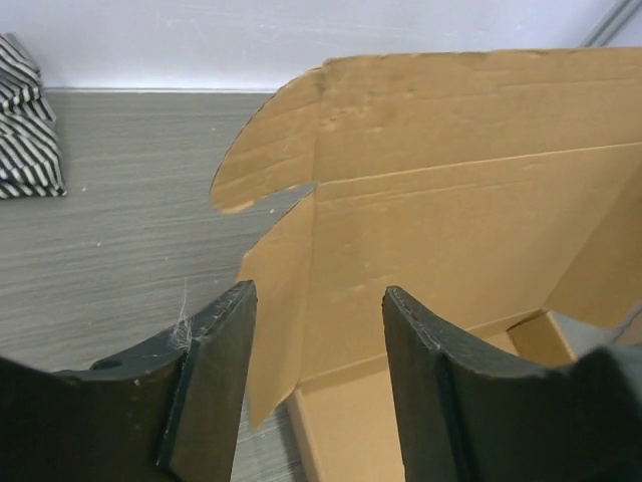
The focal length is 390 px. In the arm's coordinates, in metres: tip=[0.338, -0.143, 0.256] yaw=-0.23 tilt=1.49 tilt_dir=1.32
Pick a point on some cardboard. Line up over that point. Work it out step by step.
Cardboard: pixel (475, 176)
Spot straight below the gripper: (242, 413)
Offset right in the image ≈ 0.098 m
Offset up in the image ≈ 0.092 m
Image right, in the arm's axes = (cos(yaw), sin(yaw)) = (cos(-0.23), sin(-0.23)) = (0.974, -0.228)
Image up, in the arm's axes = (-sin(yaw), cos(yaw)) = (0.228, 0.974)
Move = offset right × image right + offset up × image up = 0.098 × (0.974, -0.228) + 0.092 × (0.228, 0.974) = (0.116, 0.067) m
Goal = tip + move = (0.338, -0.143) + (0.116, 0.067) = (0.454, -0.076) m
Distance to move = √(0.116² + 0.067²) = 0.134 m
Lined up before the move (within 0.02 m)? 0.134 ≥ 0.02, so no
